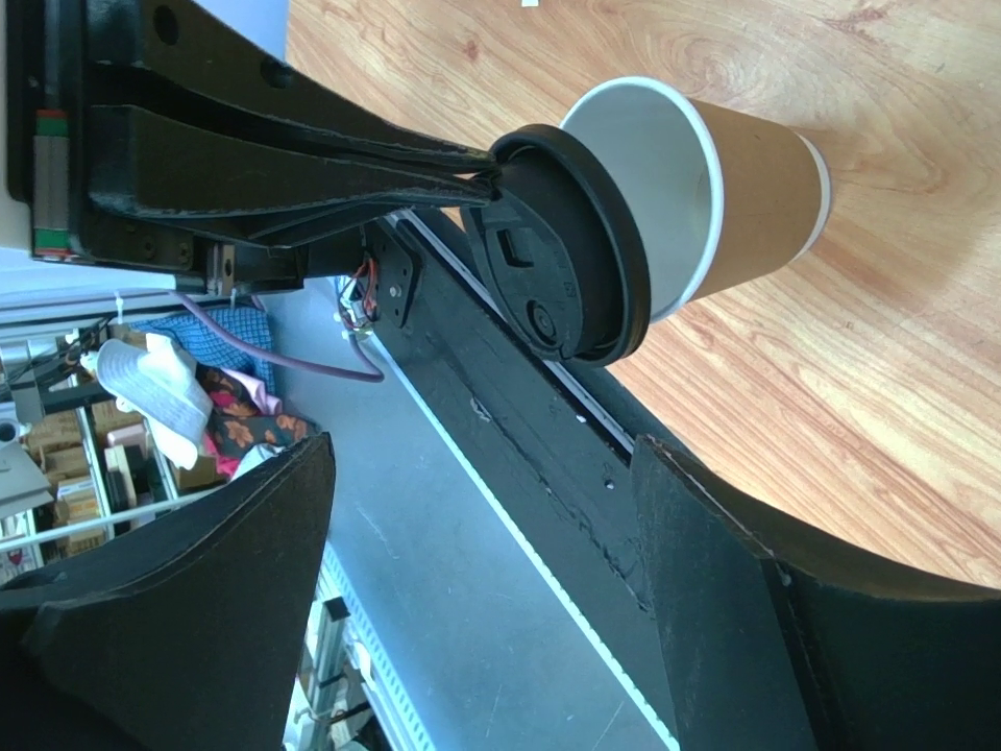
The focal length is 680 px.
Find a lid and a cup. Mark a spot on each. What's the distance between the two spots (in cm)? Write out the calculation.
Lid: pixel (554, 236), depth ≈ 20.6 cm
Cup: pixel (721, 175), depth ≈ 21.1 cm
Offset in the image plane ≈ 5.7 cm
Depth offset = 21.1 - 20.6 = 0.5 cm
Total distance = sqrt(offset in the image plane^2 + depth offset^2) = sqrt(5.7^2 + 0.5^2) = 5.7 cm
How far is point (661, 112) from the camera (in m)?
0.24
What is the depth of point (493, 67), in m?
0.44
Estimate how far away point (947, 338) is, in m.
0.25
